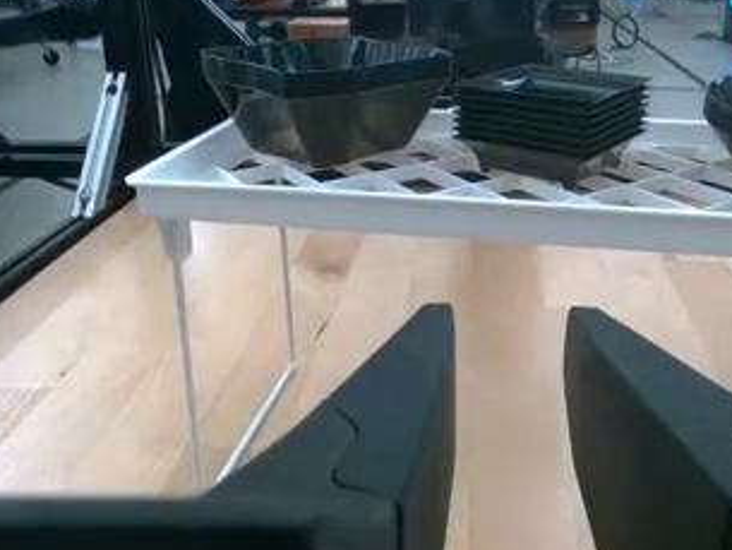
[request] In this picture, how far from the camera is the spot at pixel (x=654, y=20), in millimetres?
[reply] about 3538 mm
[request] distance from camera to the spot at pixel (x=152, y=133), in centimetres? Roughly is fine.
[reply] about 74 cm
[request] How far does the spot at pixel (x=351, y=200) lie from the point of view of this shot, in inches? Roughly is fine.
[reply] about 11 in
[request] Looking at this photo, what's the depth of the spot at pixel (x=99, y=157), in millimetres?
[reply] about 665 mm
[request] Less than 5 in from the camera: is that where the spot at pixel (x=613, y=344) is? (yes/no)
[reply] yes
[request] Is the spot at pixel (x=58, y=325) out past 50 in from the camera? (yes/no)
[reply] no
